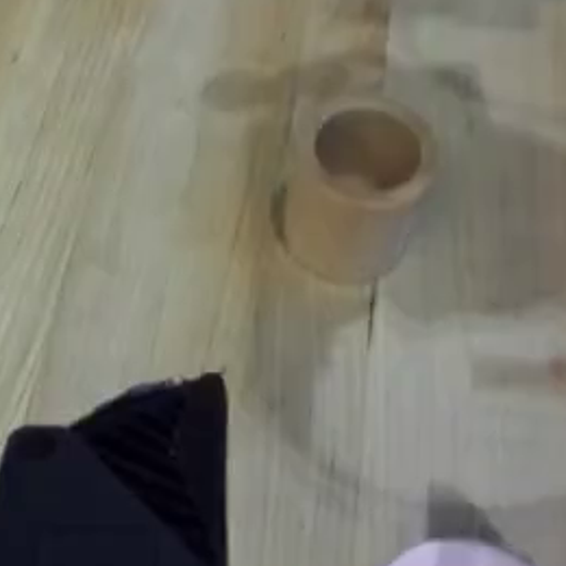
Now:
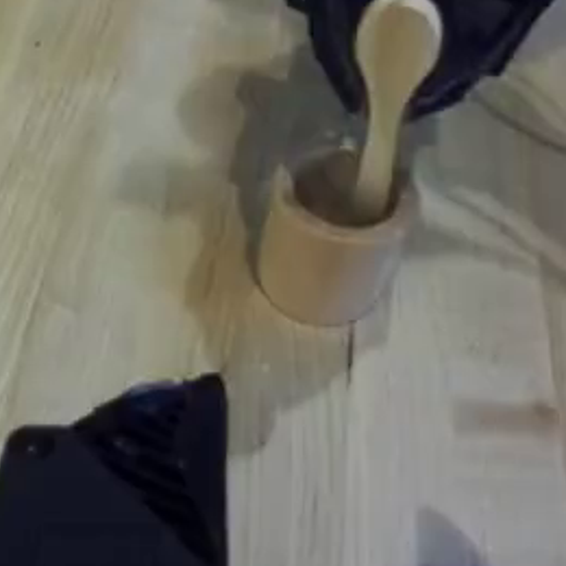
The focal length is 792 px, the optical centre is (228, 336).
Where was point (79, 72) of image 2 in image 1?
[109, 24]
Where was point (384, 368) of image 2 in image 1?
[405, 327]
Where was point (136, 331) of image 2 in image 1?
[164, 291]
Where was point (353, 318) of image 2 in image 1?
[376, 276]
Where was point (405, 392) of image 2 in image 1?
[425, 351]
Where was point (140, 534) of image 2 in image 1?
on the gripper
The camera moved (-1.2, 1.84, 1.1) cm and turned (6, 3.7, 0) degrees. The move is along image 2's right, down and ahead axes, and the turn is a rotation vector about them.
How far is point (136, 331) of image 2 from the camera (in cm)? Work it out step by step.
Match in image 1: (164, 291)
Lens distortion: small
Corrected for the turn = (164, 291) rotated by (-6, -3.7, 0) degrees = (112, 374)
Shift in y = 374 - 331 = 43 px
Pixels from centre = 374 - 336 = 38 px
Depth = (focal length * move down - pixels from centre * move ahead) / shift = (792 * 1.84 - 38 * 1.1) / 43 = (1457.28 - 41.8) / 43 = 1415.48 / 43 = 32.9 cm
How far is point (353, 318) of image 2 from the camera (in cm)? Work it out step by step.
Match in image 1: (376, 276)
Lens distortion: small
Corrected for the turn = (376, 276) rotated by (-6, -3.7, 0) degrees = (323, 359)
Shift in y = 359 - 318 = 41 px
Pixels from centre = 359 - 336 = 23 px
Depth = (focal length * move down - pixels from centre * move ahead) / shift = (792 * 1.84 - 23 * 1.1) / 41 = (1457.28 - 25.3) / 41 = 1431.98 / 41 = 34.9 cm
